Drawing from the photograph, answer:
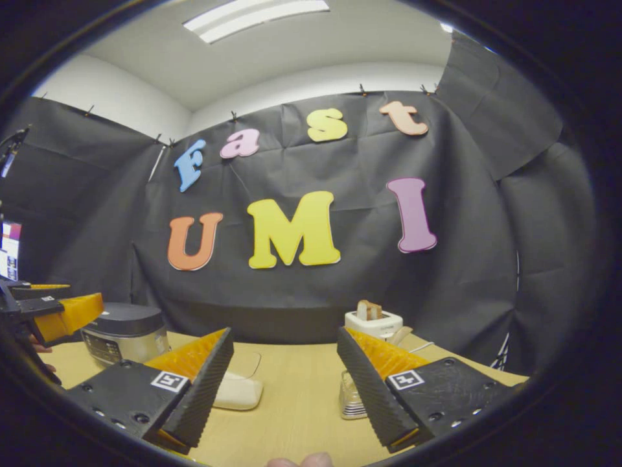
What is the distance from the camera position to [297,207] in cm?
85.4

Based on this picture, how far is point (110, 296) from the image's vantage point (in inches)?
28.14

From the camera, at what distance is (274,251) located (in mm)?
822

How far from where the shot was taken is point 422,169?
0.763m

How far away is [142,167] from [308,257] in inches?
51.03

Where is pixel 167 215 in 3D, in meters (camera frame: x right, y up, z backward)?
(-0.805, 0.138, -1.015)

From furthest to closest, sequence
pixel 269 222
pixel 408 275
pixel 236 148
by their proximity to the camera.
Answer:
pixel 236 148 → pixel 269 222 → pixel 408 275

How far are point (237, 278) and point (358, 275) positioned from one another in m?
0.477

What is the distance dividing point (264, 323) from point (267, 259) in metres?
0.294

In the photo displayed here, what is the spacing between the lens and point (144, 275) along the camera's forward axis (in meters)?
0.900

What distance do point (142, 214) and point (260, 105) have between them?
5.101ft

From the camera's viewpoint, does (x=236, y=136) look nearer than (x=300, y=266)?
No

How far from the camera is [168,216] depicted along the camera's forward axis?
1014 mm

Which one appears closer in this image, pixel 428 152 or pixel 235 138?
pixel 428 152

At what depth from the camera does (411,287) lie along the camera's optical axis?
70.6cm

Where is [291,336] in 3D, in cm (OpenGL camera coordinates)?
(-6.2, -44.2, -72.7)

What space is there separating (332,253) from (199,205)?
720mm

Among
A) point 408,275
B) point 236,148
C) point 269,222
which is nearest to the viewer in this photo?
point 408,275

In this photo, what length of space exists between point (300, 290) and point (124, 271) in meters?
1.017

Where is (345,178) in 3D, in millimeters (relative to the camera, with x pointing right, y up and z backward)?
(145, 258, -852)

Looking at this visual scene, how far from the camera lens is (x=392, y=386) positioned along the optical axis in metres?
0.063

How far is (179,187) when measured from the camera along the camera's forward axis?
1.068m

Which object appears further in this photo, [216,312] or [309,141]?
[309,141]
